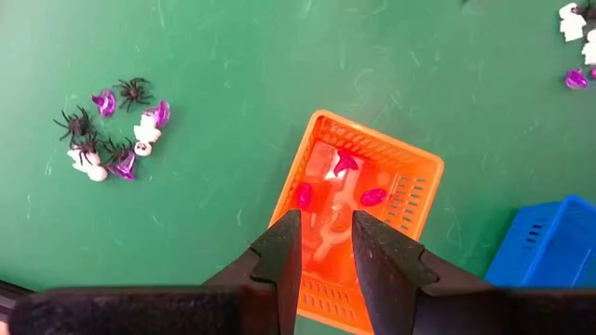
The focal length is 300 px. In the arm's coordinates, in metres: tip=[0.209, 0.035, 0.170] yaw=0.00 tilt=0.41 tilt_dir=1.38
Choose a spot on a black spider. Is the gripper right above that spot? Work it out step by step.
Black spider: pixel (131, 87)
Where the gripper would land: (297, 200)
Error right in the picture ≈ -0.150 m
Error up in the picture ≈ 0.102 m
Picture right, in the arm's axes = (cos(yaw), sin(yaw)) = (cos(0.00), sin(0.00)) = (1.000, 0.000)
Picture up, in the arm's axes = (-sin(yaw), cos(yaw)) = (0.000, 1.000)
Move = error right × picture right + error up × picture up = -0.150 × (1.000, 0.000) + 0.102 × (0.000, 1.000) = (-0.150, 0.102) m
Goal = tip + move = (0.209, 0.035) + (-0.150, 0.102) = (0.059, 0.137) m
Distance to move = √((-0.150)² + 0.102²) = 0.181 m
Lined up (within 0.02 m)? 0.181 ≥ 0.02, so no
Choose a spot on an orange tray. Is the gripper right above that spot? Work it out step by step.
Orange tray: pixel (400, 168)
Where the gripper would land: (297, 200)
Error right in the picture ≈ 0.095 m
Error up in the picture ≈ 0.028 m
Picture right, in the arm's axes = (cos(yaw), sin(yaw)) = (cos(0.00), sin(0.00)) = (1.000, 0.000)
Picture up, in the arm's axes = (-sin(yaw), cos(yaw)) = (0.000, 1.000)
Move = error right × picture right + error up × picture up = 0.095 × (1.000, 0.000) + 0.028 × (0.000, 1.000) = (0.095, 0.028) m
Goal = tip + move = (0.209, 0.035) + (0.095, 0.028) = (0.304, 0.063) m
Distance to move = √(0.095² + 0.028²) = 0.099 m
Lined up (within 0.02 m)? 0.099 ≥ 0.02, so no
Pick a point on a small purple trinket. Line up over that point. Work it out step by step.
Small purple trinket: pixel (104, 100)
Where the gripper would land: (297, 200)
Error right in the picture ≈ -0.174 m
Error up in the picture ≈ 0.090 m
Picture right, in the arm's axes = (cos(yaw), sin(yaw)) = (cos(0.00), sin(0.00)) = (1.000, 0.000)
Picture up, in the arm's axes = (-sin(yaw), cos(yaw)) = (0.000, 1.000)
Move = error right × picture right + error up × picture up = -0.174 × (1.000, 0.000) + 0.090 × (0.000, 1.000) = (-0.174, 0.090) m
Goal = tip + move = (0.209, 0.035) + (-0.174, 0.090) = (0.035, 0.125) m
Distance to move = √((-0.174)² + 0.090²) = 0.196 m
Lined up before moving (within 0.02 m)? 0.196 ≥ 0.02, so no
